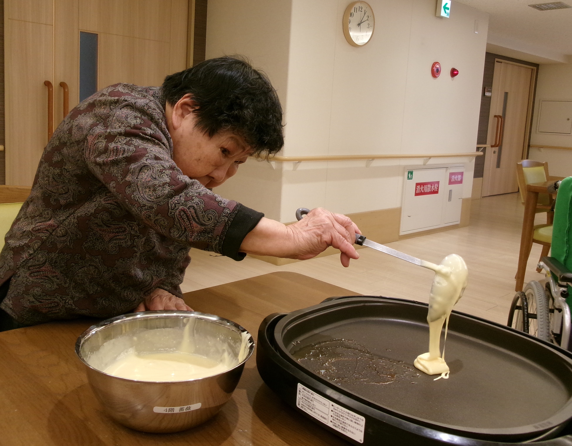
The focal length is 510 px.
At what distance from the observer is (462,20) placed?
18.7ft

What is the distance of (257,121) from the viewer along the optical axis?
109 centimetres

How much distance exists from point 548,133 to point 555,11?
3937 millimetres

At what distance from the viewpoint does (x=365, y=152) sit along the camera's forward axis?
16.0 feet

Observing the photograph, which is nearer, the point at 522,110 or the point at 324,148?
the point at 324,148

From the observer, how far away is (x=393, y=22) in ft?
15.8

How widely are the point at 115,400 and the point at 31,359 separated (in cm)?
34

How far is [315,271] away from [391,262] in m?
0.84

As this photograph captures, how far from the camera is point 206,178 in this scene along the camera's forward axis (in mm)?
1229

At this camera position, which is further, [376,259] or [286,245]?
[376,259]

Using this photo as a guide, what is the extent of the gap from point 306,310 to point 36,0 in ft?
11.4

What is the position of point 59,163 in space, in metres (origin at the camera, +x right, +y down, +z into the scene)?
(-0.49, -0.13, 1.11)

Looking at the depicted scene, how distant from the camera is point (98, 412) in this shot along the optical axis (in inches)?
30.6

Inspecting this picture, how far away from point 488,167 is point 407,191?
4.22 m

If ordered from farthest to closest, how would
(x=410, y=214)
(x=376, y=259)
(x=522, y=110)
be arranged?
(x=522, y=110) > (x=410, y=214) > (x=376, y=259)

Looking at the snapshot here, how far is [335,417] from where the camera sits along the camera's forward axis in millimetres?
710

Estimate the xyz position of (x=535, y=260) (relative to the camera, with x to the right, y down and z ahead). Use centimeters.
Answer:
(238, 36, 489)

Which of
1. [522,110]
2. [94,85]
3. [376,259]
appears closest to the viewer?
[94,85]

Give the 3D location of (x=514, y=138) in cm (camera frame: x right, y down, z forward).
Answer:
(421, -155, 947)

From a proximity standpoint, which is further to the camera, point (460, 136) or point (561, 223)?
point (460, 136)

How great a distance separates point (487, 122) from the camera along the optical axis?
334 inches

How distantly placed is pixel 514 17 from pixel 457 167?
7.14ft

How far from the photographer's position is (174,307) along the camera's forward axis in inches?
48.1
